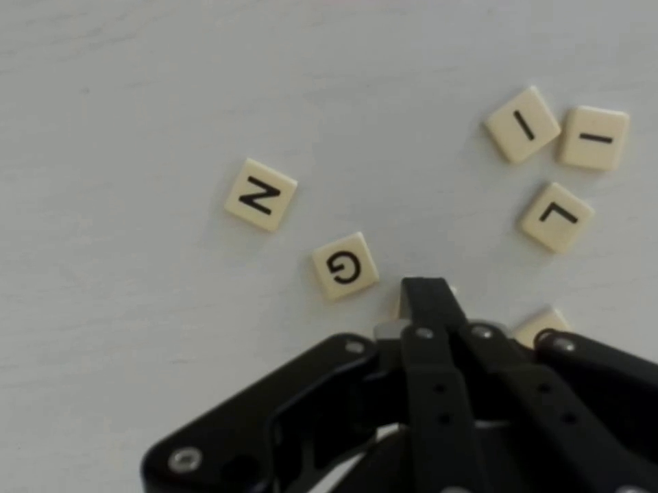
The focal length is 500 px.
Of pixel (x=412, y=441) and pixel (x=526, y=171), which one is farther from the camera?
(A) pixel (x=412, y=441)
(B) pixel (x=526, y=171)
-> B
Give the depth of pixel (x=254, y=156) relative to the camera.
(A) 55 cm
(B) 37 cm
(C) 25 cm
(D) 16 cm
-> D
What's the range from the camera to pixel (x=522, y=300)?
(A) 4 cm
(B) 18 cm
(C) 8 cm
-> B
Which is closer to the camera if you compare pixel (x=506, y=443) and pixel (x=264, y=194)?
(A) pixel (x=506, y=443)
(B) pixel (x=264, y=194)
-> A
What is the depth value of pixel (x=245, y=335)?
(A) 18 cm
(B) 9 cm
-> A
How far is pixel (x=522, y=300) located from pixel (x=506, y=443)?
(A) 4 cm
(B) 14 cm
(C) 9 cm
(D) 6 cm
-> C
